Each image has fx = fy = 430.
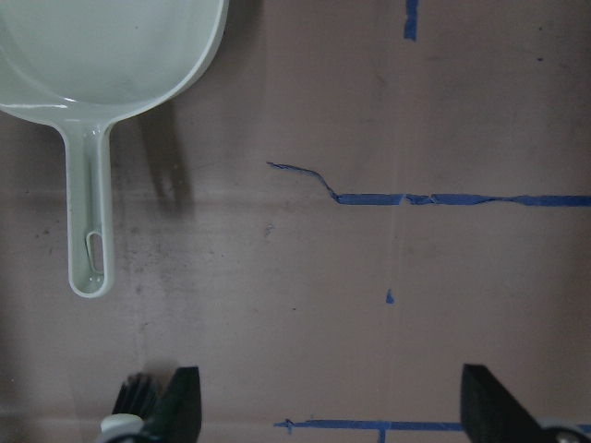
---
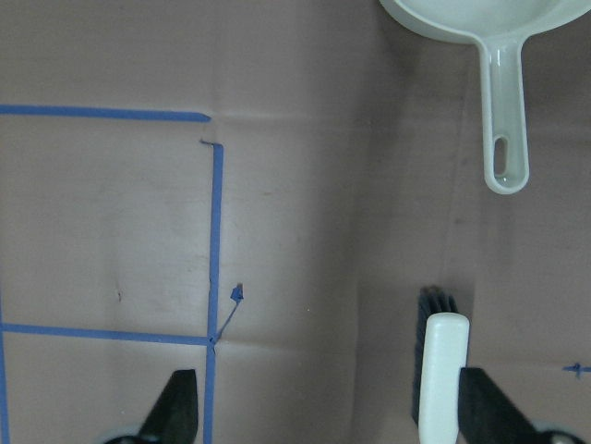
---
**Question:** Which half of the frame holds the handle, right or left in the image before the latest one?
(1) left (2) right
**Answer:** 1

